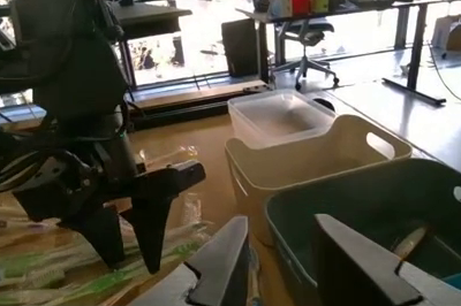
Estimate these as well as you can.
Operator: Find: distance between gripper tips and the grey bin at pixel (x=416, y=216). In meters, please. Answer in JSON.
Robot: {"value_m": 0.356}
